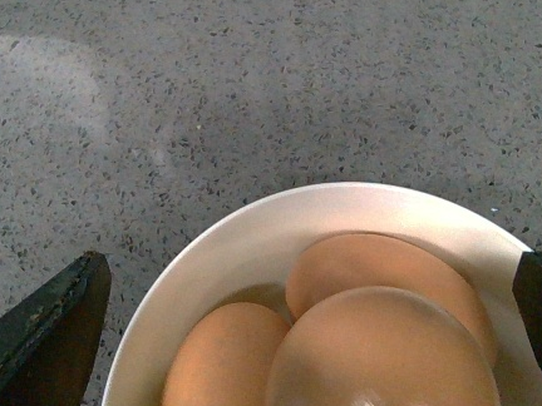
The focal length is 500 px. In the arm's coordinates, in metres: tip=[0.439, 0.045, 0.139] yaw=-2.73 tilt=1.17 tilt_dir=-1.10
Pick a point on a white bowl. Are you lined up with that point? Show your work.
White bowl: at (241, 260)
Where the gripper would land if it went straight down: (307, 305)
Error right in the picture ≈ -0.018 m
Error up in the picture ≈ 0.017 m
Picture right, in the arm's axes = (cos(yaw), sin(yaw)) = (cos(-2.73), sin(-2.73)) = (-0.916, -0.400)
Picture up, in the arm's axes = (-sin(yaw), cos(yaw)) = (0.400, -0.916)
Move = error right · picture right + error up · picture up = -0.018 · (-0.916, -0.400) + 0.017 · (0.400, -0.916) = (0.023, -0.008) m
New position = tip + move = (0.439, 0.045) + (0.023, -0.008) = (0.462, 0.037) m
Length of the move = √(0.023² + (-0.008)²) = 0.024 m
Lined up (within 0.02 m)? 0.024 ≥ 0.02, so no
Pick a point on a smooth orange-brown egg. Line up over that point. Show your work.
Smooth orange-brown egg: at (348, 261)
Where the gripper would land if it went straight down: (307, 305)
Error right in the picture ≈ 0.010 m
Error up in the picture ≈ 0.013 m
Picture right, in the arm's axes = (cos(yaw), sin(yaw)) = (cos(-2.73), sin(-2.73)) = (-0.916, -0.400)
Picture up, in the arm's axes = (-sin(yaw), cos(yaw)) = (0.400, -0.916)
Move = error right · picture right + error up · picture up = 0.010 · (-0.916, -0.400) + 0.013 · (0.400, -0.916) = (-0.004, -0.016) m
New position = tip + move = (0.439, 0.045) + (-0.004, -0.016) = (0.435, 0.029) m
Length of the move = √((-0.004)² + (-0.016)²) = 0.016 m
Already lined up (within 0.02 m)? 0.016 < 0.02, so yes
